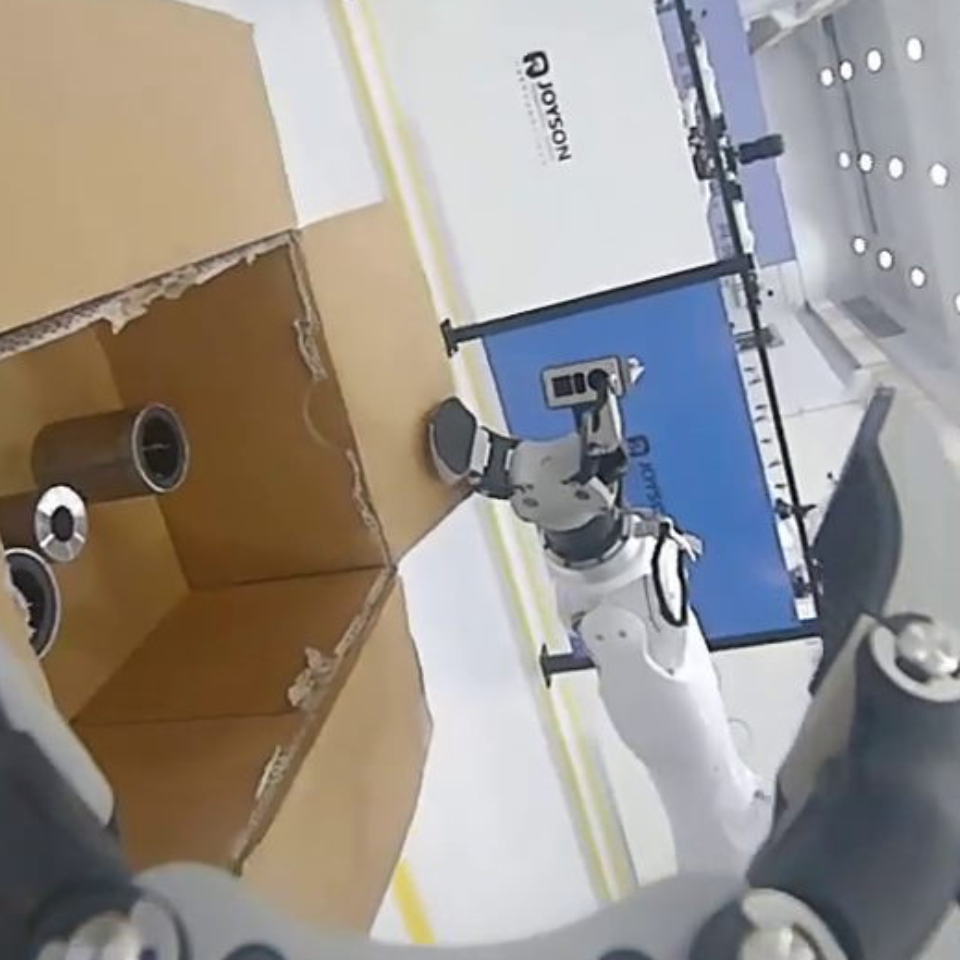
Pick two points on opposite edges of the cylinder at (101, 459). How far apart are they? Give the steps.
Actual size ≈ 8.3 cm
Opposite edges: (33, 472), (186, 443)
Size in pixels = √((186 − 33)² + (472 − 443)²) = 156 px
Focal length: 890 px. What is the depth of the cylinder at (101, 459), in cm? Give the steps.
Distance = focal length × actual size ÷ size in pixels = 890 × 8.3 ÷ 156 = 47.4 cm
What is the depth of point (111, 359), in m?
0.556
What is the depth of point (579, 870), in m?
3.534
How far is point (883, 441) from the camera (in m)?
0.112
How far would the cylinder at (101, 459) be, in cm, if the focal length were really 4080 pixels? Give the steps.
Distance = focal length × actual size ÷ size in pixels = 4080 × 8.3 ÷ 156 = 217.1 cm
